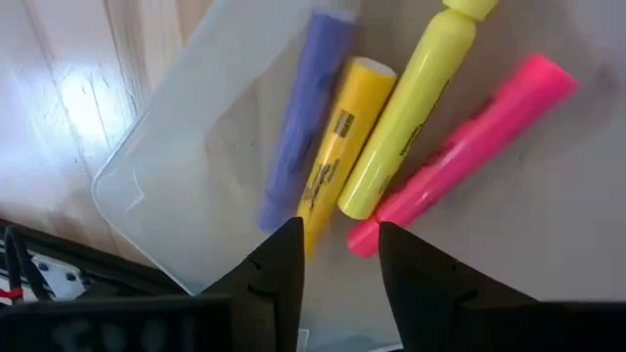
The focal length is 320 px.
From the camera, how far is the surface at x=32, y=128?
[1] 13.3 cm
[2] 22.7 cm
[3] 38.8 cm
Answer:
2
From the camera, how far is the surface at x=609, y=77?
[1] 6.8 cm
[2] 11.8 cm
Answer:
2
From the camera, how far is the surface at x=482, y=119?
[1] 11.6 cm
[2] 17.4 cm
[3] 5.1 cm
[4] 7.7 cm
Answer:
1
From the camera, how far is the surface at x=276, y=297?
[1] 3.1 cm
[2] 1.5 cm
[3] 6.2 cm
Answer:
3
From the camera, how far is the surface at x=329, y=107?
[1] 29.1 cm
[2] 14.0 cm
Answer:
2
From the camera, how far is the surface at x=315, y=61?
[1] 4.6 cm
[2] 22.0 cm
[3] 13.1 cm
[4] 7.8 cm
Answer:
3
